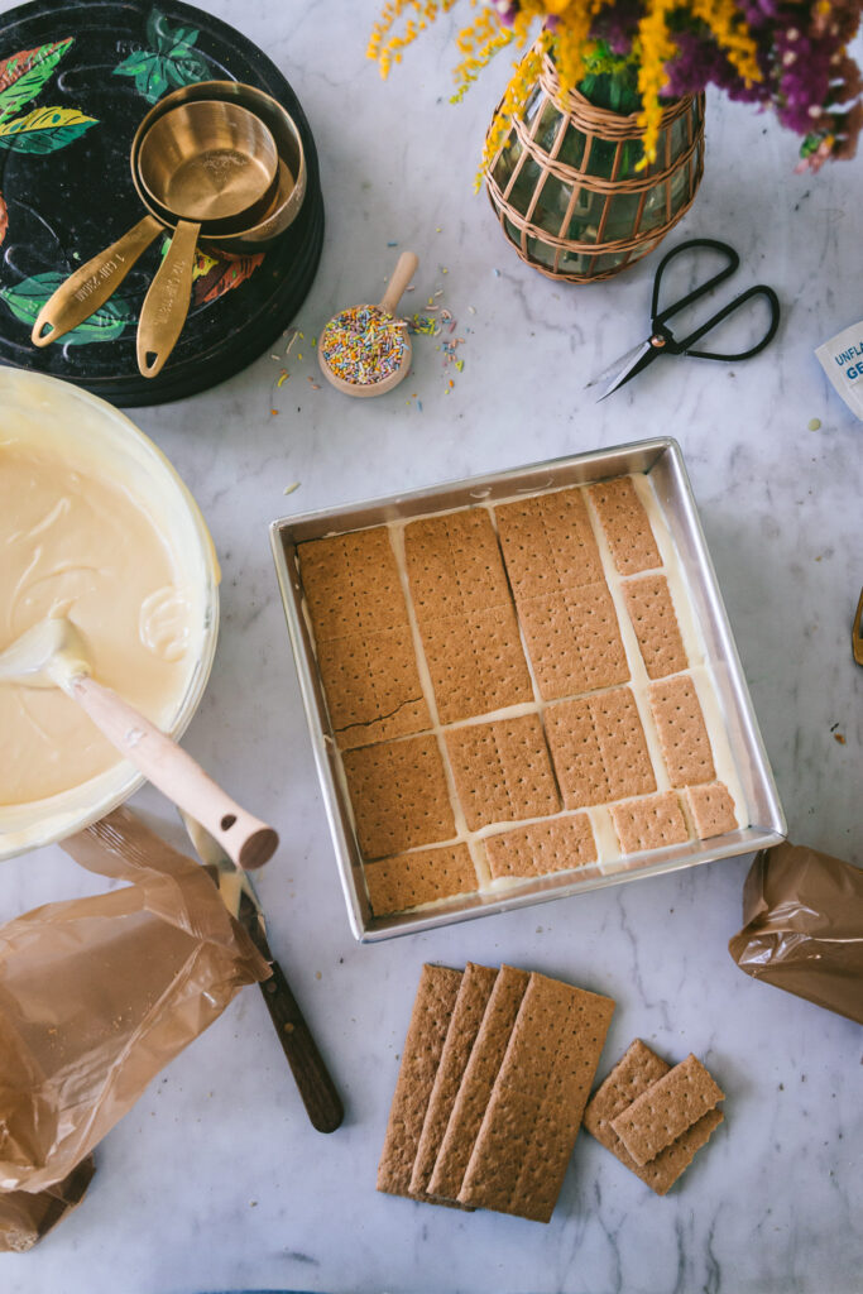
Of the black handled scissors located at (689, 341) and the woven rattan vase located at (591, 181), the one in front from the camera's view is the woven rattan vase.
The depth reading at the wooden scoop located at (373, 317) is 0.708m.
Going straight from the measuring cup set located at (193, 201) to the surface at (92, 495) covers 0.166m.
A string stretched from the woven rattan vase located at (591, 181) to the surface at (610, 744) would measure 0.283m.
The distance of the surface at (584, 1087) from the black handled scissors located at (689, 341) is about 0.414m.
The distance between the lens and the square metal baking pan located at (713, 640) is 0.675m.
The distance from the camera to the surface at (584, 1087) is 0.699m.
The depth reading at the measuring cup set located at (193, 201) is 0.680m.
